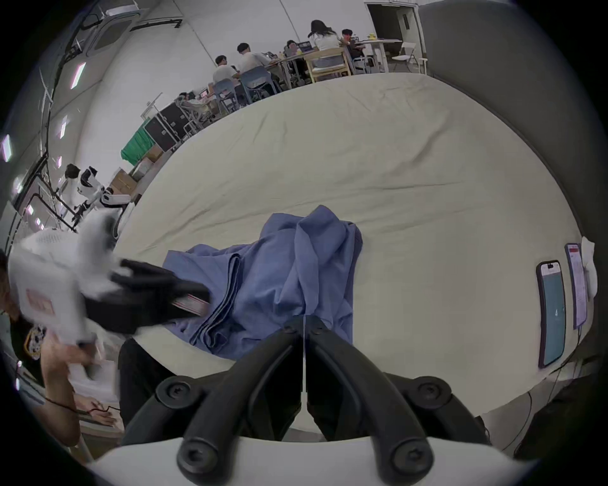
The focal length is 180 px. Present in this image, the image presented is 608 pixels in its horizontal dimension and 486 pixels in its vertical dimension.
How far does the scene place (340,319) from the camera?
193 millimetres

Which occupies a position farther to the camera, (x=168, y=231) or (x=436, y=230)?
(x=168, y=231)

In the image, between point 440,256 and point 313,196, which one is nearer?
point 440,256

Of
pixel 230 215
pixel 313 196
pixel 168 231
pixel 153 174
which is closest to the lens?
pixel 313 196

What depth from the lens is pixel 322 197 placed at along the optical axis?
30.7cm

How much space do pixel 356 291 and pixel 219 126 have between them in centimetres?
129.0

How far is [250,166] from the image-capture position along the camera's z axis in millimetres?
453

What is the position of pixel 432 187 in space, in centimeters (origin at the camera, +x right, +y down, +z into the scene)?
(21.7, -9.4, 24.5)

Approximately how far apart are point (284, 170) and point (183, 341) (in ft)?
1.358

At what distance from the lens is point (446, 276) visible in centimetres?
18.0

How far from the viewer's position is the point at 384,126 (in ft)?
1.214

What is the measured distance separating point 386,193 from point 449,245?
0.421ft

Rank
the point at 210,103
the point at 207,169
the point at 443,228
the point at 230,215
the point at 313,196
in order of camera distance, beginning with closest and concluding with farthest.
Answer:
the point at 443,228 < the point at 313,196 < the point at 230,215 < the point at 207,169 < the point at 210,103

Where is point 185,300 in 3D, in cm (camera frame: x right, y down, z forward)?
(-11.7, 5.6, 14.8)

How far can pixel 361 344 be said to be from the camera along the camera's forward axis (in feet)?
0.592

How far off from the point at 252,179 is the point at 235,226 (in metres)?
0.140

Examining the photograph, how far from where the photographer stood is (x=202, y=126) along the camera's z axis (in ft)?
10.443

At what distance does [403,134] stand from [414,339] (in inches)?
16.46

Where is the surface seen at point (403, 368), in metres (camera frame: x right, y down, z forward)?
(0.112, 0.140, 0.150)

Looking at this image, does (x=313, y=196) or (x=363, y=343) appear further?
(x=313, y=196)

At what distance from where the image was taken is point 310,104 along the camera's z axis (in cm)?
59.6

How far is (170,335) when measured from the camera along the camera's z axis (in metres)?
0.267

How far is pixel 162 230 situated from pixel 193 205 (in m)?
0.158
